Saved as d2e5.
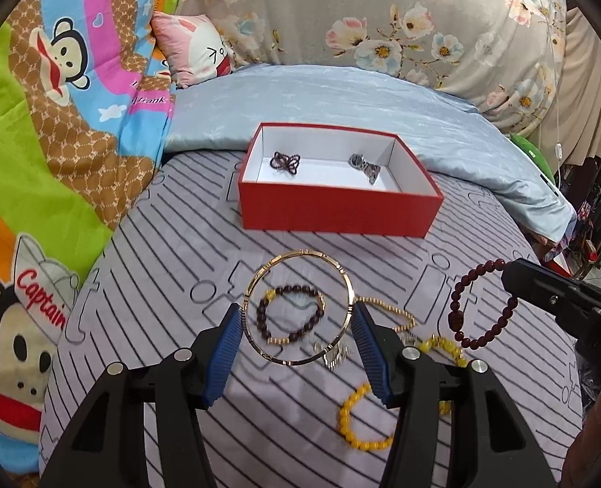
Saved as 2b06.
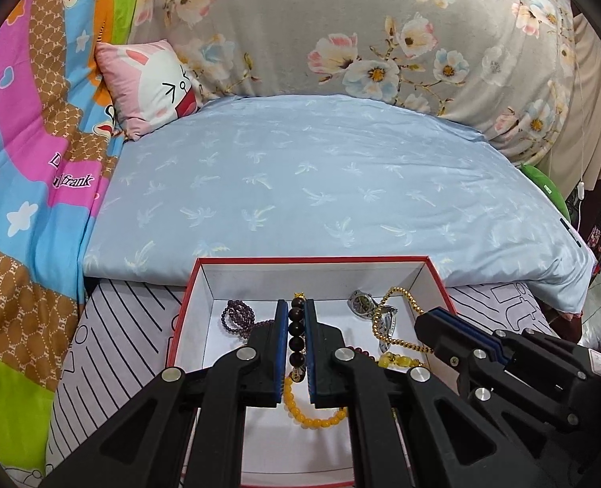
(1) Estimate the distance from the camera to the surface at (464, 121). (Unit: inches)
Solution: 30.6
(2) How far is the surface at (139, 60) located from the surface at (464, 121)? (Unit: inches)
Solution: 47.7
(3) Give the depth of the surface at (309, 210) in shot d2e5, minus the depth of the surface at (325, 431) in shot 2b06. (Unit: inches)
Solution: 3.8
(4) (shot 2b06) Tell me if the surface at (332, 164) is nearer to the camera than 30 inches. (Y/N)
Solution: Y
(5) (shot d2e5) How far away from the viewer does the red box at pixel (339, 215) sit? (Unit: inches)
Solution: 10.2
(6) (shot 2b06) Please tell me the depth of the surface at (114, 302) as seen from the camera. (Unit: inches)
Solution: 8.8
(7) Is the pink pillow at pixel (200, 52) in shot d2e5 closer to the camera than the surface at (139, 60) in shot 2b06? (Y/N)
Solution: N
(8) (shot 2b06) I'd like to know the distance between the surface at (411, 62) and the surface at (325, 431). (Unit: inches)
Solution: 41.2
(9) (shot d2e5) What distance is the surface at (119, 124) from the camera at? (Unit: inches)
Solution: 12.4
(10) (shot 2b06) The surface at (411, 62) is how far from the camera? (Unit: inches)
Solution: 25.8
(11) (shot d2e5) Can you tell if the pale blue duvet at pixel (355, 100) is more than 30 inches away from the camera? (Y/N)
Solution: N
